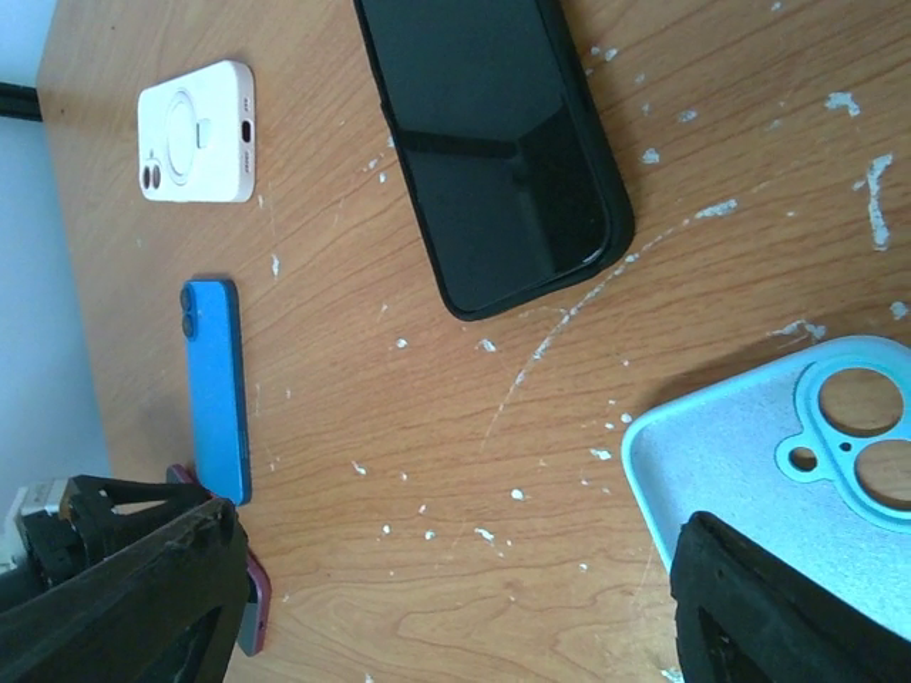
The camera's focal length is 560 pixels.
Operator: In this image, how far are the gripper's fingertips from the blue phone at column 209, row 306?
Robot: 30.5 centimeters
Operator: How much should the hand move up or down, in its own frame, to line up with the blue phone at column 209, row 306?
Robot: 7.2 centimeters down
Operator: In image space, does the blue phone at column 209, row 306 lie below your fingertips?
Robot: no
